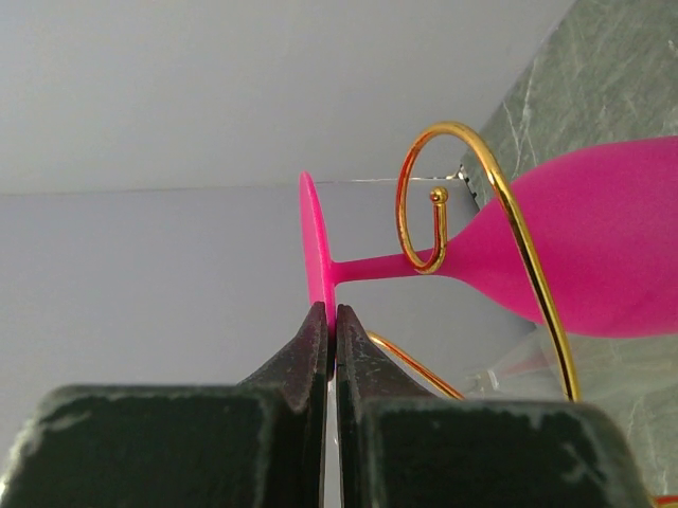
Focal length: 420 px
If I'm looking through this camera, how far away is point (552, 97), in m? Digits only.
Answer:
0.477
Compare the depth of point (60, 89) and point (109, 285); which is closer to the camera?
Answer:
point (60, 89)
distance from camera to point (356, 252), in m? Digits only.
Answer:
0.555
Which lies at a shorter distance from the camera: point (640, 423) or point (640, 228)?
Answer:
point (640, 228)
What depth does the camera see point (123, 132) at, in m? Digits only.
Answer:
0.444
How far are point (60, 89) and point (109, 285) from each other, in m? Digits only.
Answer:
0.199
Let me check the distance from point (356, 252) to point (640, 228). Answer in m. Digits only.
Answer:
0.431
